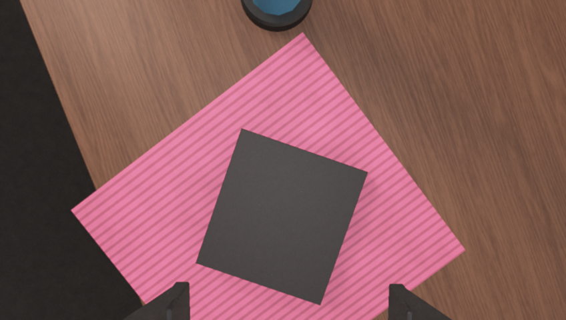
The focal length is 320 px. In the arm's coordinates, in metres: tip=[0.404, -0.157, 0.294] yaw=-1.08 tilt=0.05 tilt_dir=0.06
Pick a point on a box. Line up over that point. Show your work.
Box: pixel (281, 217)
Going straight down, the gripper lands at: (284, 206)
Gap right in the picture ≈ -0.003 m
Gap up in the picture ≈ -0.013 m
Picture right, in the arm's axes = (cos(yaw), sin(yaw)) = (cos(-1.08), sin(-1.08)) = (0.471, -0.882)
Picture up, in the arm's axes = (-sin(yaw), cos(yaw)) = (0.882, 0.471)
Move = gap right · picture right + gap up · picture up = -0.003 · (0.471, -0.882) + (-0.013) · (0.882, 0.471) = (-0.013, -0.003) m
Target = tip + move = (0.404, -0.157) + (-0.013, -0.003) = (0.391, -0.160) m
Length of the move = √((-0.013)² + (-0.003)²) = 0.013 m
Lined up before moving (within 0.02 m)? 0.013 < 0.02, so yes
